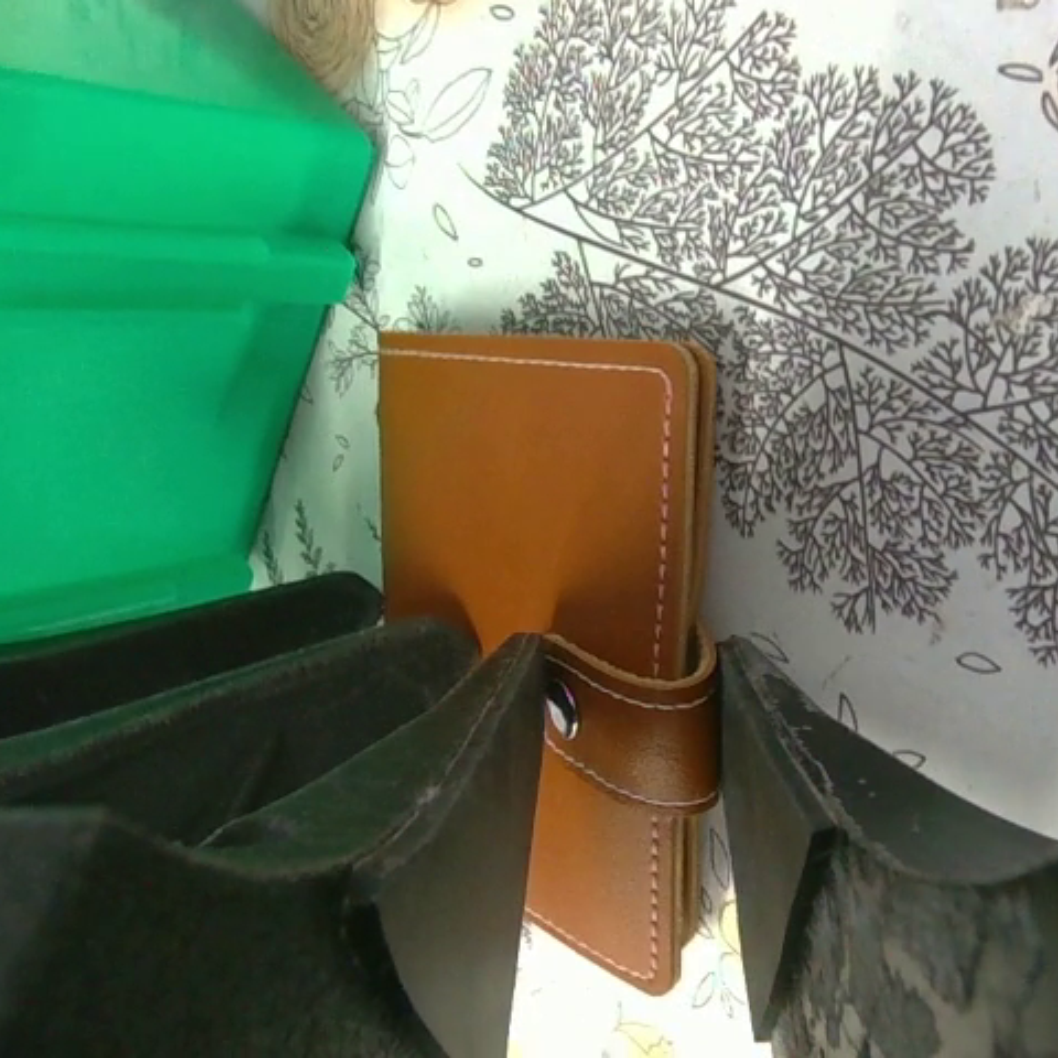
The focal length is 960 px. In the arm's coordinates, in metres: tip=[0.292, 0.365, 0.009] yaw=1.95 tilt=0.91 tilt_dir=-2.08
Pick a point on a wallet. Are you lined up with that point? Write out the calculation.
Wallet: pixel (547, 430)
Going straight down, the gripper lands at: (632, 657)
Error right in the picture ≈ -0.015 m
Error up in the picture ≈ 0.034 m
Picture right, in the arm's axes = (cos(yaw), sin(yaw)) = (cos(1.95), sin(1.95)) = (-0.370, 0.929)
Picture up, in the arm's axes = (-sin(yaw), cos(yaw)) = (-0.929, -0.370)
Move = error right × picture right + error up × picture up = -0.015 × (-0.370, 0.929) + 0.034 × (-0.929, -0.370) = (-0.026, -0.027) m
Goal = tip + move = (0.292, 0.365) + (-0.026, -0.027) = (0.266, 0.338) m
Distance to move = √((-0.026)² + (-0.027)²) = 0.037 m
Lined up (within 0.02 m)? 0.037 ≥ 0.02, so no
